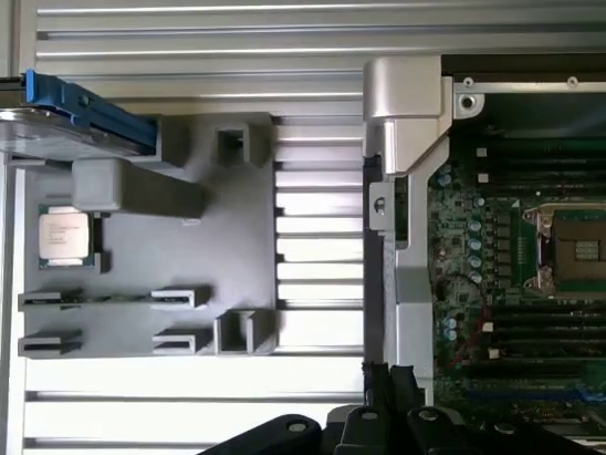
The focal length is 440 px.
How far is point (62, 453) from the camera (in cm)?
37.2
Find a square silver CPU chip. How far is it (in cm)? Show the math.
Position in the image: (64, 226)
Opposite edges: (66, 206), (66, 266)
Span in the image = 266 - 206 = 60 px
True span ≈ 5.0 cm
Depth = focal length * true span / span in the image = 440 * 5.0 / 60 = 36.7 cm
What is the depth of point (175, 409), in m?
0.371
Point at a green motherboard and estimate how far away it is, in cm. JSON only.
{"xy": [568, 264], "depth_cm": 35.1}
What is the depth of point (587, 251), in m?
0.351
